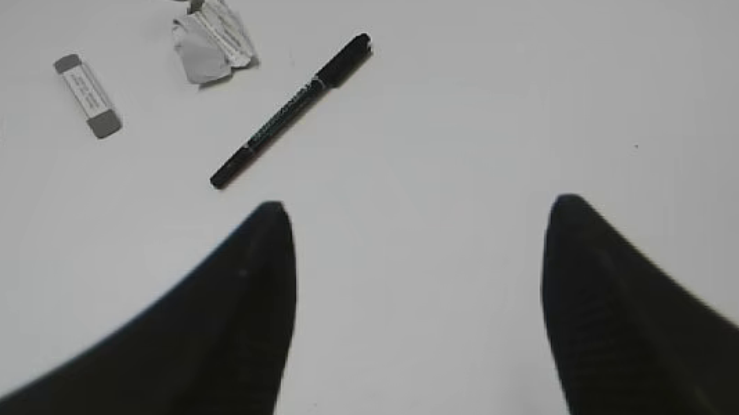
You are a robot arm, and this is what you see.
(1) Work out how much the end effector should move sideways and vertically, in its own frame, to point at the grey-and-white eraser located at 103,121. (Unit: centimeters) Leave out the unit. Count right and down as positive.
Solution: -18.4, 9.9
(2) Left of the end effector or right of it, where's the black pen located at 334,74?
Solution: left
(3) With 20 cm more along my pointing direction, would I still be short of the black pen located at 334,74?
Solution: yes
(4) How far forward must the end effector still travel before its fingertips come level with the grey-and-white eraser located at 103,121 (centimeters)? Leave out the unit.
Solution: 26.9
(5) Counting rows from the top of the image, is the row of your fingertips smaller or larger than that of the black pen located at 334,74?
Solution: larger
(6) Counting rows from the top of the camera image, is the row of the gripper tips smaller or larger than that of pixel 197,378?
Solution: smaller
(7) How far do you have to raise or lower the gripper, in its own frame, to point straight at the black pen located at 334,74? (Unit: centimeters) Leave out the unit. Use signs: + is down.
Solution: 8.2
